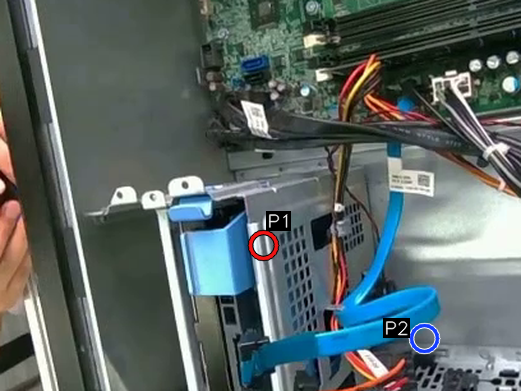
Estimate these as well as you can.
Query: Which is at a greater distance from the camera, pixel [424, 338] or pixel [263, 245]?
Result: pixel [424, 338]
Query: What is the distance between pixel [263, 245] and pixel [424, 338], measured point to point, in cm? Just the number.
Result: 17.1
